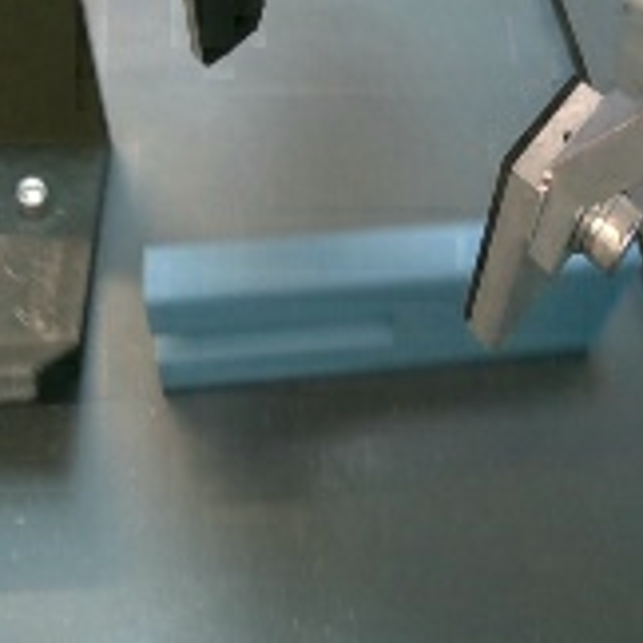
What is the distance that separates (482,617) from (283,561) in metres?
0.058

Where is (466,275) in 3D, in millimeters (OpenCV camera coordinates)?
(43, -10, 183)

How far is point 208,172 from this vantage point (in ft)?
0.803

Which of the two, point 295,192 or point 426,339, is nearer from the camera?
point 426,339

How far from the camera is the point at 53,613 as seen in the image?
0.569 ft

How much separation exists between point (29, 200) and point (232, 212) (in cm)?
7.2

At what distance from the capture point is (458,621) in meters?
0.180

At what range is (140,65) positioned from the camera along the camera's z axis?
0.269m

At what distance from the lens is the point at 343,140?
258mm

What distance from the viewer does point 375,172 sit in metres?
0.251

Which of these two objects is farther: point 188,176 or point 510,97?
point 510,97

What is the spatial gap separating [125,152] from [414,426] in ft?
0.461

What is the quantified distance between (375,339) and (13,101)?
14.7 centimetres

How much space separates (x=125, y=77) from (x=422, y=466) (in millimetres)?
177

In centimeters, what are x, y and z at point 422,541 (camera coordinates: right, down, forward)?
(3.0, 4.9, 18.9)

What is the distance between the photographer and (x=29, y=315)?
0.669 feet

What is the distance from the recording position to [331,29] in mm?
288

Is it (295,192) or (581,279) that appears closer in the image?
(581,279)

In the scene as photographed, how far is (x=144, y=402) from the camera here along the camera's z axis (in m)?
0.202

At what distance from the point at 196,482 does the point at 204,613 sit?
1.15 inches

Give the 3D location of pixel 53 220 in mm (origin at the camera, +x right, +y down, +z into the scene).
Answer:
(-97, -27, 221)

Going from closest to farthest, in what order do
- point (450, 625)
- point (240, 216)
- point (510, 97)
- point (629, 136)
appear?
point (629, 136) < point (450, 625) < point (240, 216) < point (510, 97)

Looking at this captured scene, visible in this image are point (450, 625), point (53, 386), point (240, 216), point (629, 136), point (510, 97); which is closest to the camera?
point (629, 136)
